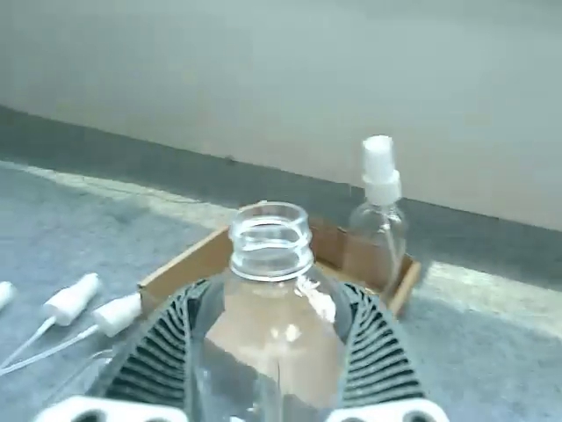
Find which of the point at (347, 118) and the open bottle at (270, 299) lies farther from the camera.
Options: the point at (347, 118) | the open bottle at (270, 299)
the point at (347, 118)

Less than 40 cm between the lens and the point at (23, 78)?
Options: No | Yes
No

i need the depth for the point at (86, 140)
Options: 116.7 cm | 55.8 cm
55.8 cm

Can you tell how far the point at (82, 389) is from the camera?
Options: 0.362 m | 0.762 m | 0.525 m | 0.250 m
0.250 m

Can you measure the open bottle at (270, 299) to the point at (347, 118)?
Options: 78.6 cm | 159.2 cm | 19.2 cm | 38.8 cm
38.8 cm

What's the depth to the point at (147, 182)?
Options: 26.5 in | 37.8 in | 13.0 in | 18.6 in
18.6 in

